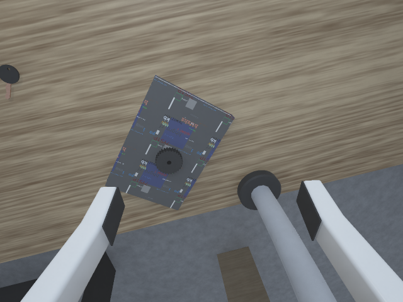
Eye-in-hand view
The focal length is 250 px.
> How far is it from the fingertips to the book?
29.5 cm.
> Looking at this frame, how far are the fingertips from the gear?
30.1 cm.
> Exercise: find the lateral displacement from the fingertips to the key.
Left 28.9 cm.
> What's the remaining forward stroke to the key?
26.1 cm.
